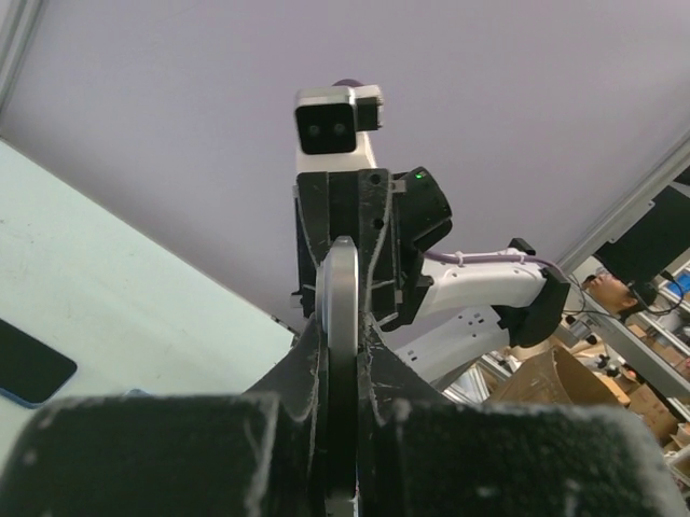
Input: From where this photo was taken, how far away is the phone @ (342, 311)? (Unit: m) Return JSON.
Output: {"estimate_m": 0.105}
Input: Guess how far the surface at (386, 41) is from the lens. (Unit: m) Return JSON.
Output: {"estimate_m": 0.695}
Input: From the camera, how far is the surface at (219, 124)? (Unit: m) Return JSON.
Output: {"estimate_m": 0.755}
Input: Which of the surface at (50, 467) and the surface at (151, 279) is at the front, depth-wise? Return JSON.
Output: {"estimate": "surface at (50, 467)"}
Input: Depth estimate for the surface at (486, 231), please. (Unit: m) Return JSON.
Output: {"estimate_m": 0.821}
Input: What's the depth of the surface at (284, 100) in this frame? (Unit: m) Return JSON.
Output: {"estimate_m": 0.737}
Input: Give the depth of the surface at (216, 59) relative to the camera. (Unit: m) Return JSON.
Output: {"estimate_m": 0.712}
